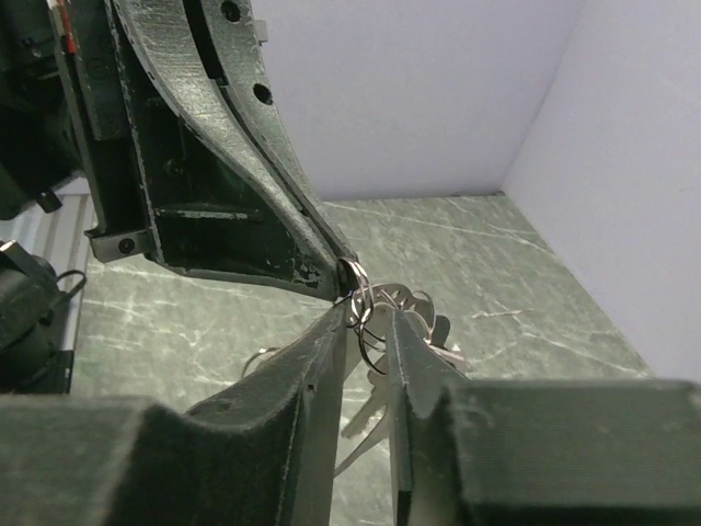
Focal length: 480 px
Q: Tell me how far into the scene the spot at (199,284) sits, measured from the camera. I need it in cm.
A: around 62.7 centimetres
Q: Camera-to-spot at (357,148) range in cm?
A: around 78.0 centimetres
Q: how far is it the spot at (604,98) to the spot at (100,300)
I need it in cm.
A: around 74.8 centimetres
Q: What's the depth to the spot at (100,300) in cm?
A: around 58.6 centimetres
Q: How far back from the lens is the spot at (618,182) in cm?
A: around 67.3 centimetres
